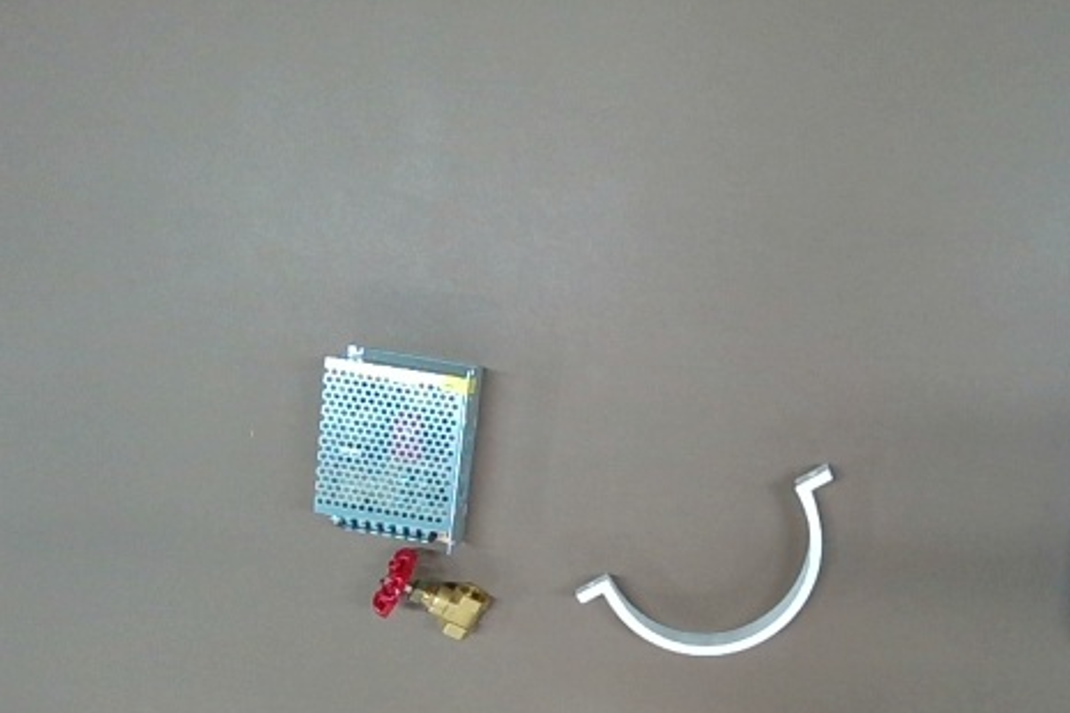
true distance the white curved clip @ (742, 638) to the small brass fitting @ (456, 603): 21 cm
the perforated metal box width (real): 10 cm
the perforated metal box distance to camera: 60 cm
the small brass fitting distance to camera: 64 cm
